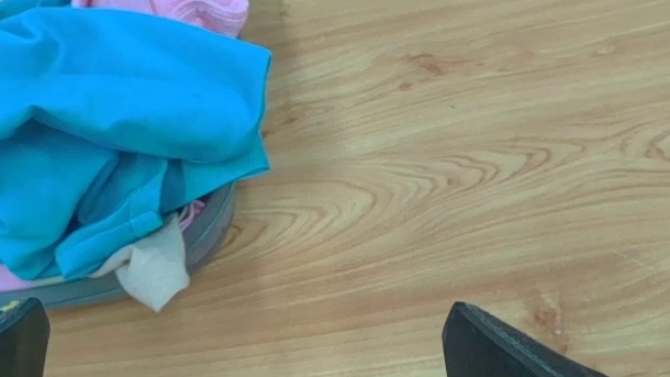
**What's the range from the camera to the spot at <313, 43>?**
Roughly 0.495 metres.

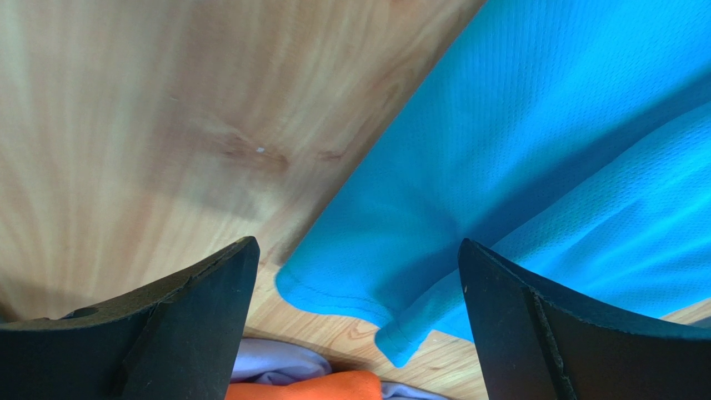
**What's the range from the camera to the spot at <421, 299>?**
Roughly 0.171 metres.

